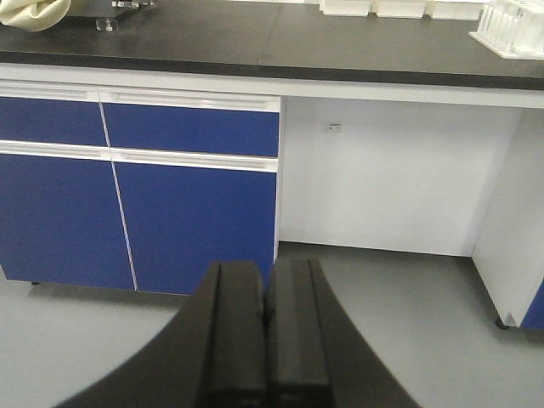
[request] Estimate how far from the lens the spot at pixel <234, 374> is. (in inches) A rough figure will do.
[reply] 3
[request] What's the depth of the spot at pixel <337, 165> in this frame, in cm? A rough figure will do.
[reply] 130
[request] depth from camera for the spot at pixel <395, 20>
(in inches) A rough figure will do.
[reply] 47
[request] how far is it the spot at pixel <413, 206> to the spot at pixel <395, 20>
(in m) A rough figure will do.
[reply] 0.57
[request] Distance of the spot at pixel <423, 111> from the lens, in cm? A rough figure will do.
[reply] 118
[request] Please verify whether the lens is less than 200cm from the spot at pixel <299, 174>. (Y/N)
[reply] Y
